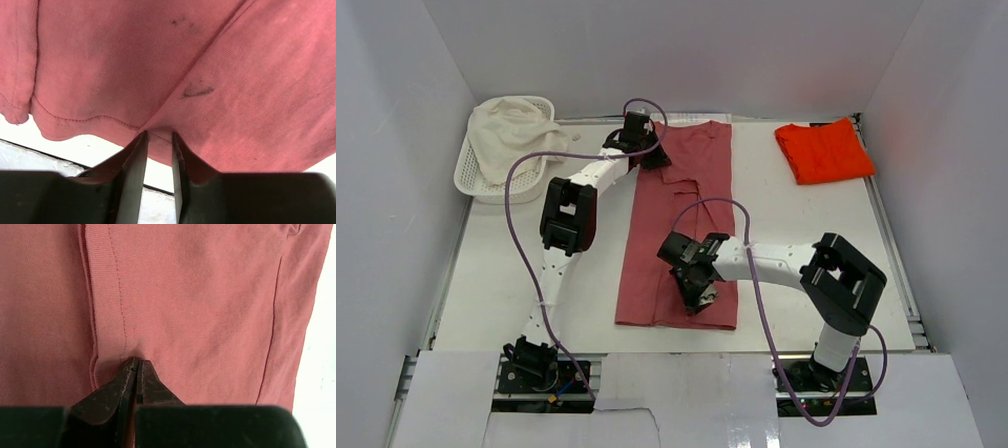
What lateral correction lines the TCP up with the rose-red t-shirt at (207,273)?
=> The lateral offset of the rose-red t-shirt at (207,273) from the gripper fingertips is 4 centimetres to the right.
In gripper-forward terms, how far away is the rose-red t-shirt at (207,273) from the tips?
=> The approach-axis offset between the TCP and the rose-red t-shirt at (207,273) is 5 centimetres.
